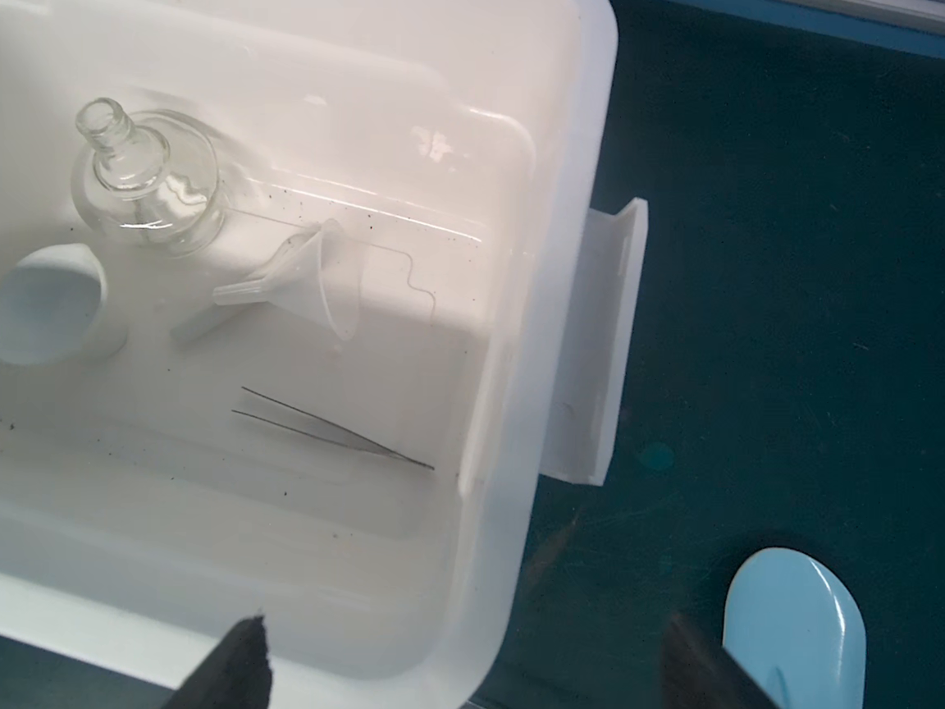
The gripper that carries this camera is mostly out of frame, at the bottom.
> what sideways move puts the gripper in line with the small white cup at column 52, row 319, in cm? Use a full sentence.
The lateral offset of the small white cup at column 52, row 319 from the gripper fingertips is 19.9 centimeters left.
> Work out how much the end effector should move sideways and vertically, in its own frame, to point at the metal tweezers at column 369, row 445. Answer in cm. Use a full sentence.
To line the gripper up with the metal tweezers at column 369, row 445 in its own frame, it should move 4.5 centimeters left and 11.2 centimeters down.
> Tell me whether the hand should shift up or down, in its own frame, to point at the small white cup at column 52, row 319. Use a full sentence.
In gripper coordinates, the vertical direction toward the small white cup at column 52, row 319 is down.
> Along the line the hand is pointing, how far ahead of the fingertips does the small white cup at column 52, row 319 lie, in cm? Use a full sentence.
The along-axis distance from the fingertips to the small white cup at column 52, row 319 works out to 19.0 centimeters.
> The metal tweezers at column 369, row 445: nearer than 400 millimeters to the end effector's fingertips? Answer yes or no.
yes
